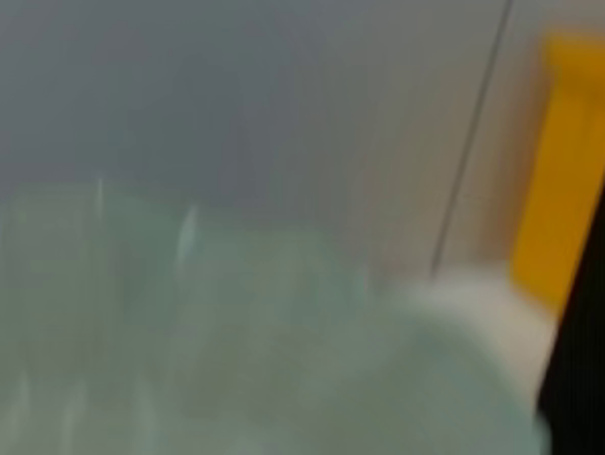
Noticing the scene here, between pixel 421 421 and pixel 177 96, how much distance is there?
5.92 inches

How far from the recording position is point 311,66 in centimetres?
47.8

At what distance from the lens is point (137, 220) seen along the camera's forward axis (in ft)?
1.356

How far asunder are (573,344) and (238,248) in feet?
0.387

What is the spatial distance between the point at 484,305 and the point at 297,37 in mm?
171

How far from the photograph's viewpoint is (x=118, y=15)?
1.352 feet

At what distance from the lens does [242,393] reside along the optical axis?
1.316ft

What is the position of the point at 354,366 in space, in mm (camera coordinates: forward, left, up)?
(391, -16, -44)

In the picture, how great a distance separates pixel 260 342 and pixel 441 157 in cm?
17.9

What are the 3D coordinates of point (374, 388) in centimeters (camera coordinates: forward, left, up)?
(38.4, -2.2, -5.0)

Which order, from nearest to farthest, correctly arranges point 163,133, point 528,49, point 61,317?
point 61,317, point 163,133, point 528,49

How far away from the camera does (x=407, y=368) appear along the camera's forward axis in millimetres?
381

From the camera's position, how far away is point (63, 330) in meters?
0.400

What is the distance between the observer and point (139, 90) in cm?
43.0

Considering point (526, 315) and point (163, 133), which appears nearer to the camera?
point (163, 133)

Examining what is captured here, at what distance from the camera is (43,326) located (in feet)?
1.300

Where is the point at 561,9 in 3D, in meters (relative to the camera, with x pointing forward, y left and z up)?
(0.566, -0.120, 0.101)

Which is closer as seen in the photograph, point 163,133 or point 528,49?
point 163,133

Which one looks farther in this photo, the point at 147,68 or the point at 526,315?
the point at 526,315

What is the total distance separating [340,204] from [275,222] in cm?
3.5

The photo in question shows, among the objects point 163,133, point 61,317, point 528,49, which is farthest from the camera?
point 528,49

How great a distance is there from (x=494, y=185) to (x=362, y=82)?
11.6 cm

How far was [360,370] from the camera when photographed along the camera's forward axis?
0.390m
